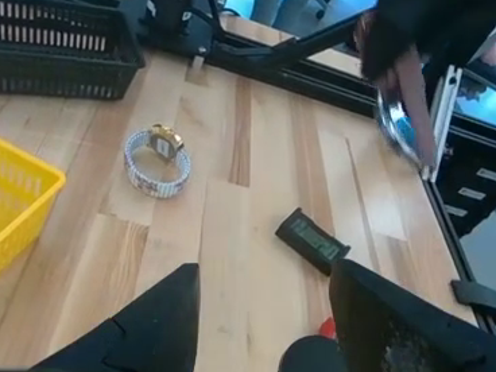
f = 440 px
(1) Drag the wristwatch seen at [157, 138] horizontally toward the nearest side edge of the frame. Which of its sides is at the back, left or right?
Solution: right
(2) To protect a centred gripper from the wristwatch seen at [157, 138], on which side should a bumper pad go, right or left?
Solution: left
